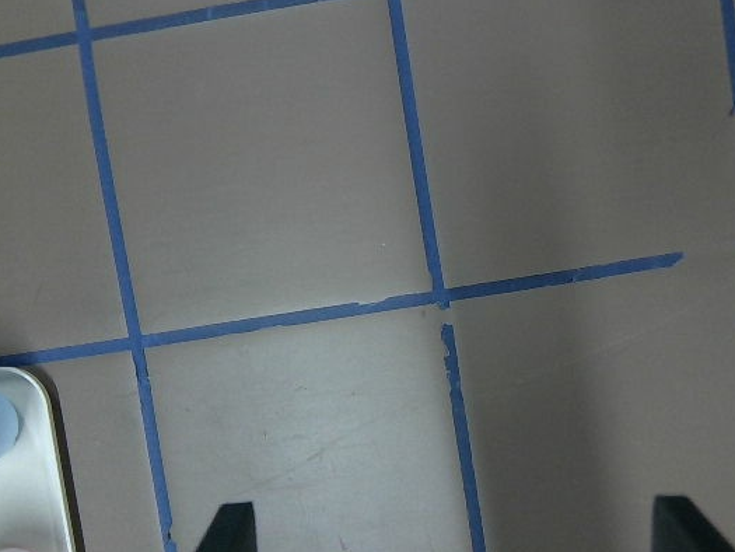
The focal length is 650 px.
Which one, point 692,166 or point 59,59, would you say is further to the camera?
point 59,59

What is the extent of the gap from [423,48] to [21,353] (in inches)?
15.42

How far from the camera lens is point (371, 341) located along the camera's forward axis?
0.501 meters

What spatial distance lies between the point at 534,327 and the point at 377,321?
0.120 meters

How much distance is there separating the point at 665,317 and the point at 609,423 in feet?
0.301

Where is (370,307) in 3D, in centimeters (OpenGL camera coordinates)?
(0.2, -2.4, -50.0)

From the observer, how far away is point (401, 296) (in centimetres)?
49.8

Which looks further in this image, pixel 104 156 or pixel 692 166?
pixel 104 156

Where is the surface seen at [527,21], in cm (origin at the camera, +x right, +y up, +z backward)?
(12.0, 19.1, -48.4)

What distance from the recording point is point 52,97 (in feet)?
1.685

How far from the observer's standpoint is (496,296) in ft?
1.615

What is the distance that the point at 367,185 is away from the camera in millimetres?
497

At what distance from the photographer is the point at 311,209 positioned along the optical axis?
0.501 metres

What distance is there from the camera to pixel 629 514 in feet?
1.609

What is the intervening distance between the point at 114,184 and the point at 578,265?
36.3cm

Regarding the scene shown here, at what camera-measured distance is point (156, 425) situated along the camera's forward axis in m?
0.517

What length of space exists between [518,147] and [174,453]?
0.356 m

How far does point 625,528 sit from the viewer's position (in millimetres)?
491

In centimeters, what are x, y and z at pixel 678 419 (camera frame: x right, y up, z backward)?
(23.8, -11.0, -48.5)

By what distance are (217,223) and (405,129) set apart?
161 mm
